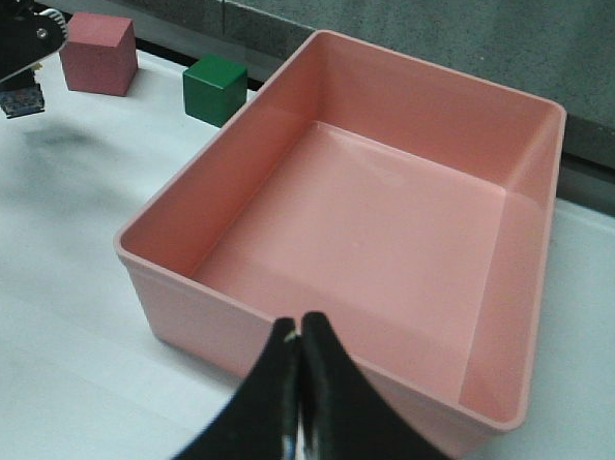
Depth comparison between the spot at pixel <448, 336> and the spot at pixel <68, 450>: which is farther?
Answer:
It would be the spot at pixel <448, 336>.
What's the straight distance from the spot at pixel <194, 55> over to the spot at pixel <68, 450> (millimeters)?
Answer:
I get 436 millimeters.
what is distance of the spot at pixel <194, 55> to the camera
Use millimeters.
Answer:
The camera is 588 millimeters from the spot at pixel <194, 55>.
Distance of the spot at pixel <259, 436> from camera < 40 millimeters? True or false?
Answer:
False.
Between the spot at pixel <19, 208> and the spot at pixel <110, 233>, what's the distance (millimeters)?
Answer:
It's about 81 millimeters.
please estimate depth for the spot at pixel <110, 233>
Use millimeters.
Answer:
423 millimeters or so.
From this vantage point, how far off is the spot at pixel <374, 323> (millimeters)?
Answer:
Depth: 395 millimeters.
